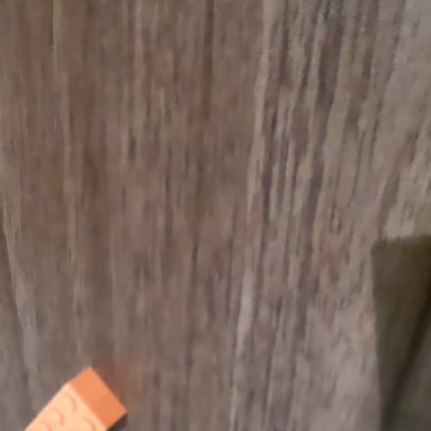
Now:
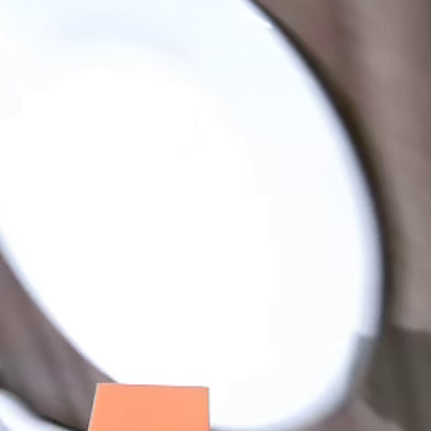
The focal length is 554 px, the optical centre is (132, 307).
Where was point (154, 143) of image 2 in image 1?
out of view
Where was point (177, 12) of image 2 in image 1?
out of view
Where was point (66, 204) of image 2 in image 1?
out of view
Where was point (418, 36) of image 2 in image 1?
out of view
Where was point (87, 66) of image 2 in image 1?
out of view
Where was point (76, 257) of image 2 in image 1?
out of view
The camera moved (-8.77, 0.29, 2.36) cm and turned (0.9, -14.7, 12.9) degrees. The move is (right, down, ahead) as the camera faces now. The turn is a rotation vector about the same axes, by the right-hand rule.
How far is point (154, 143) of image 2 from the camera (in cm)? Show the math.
Same point in image 1: out of view, so can't triangulate
Estimated depth ≈ 18.1 cm
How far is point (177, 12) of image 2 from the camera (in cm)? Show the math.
Same point in image 1: out of view, so can't triangulate
Estimated depth ≈ 14.3 cm
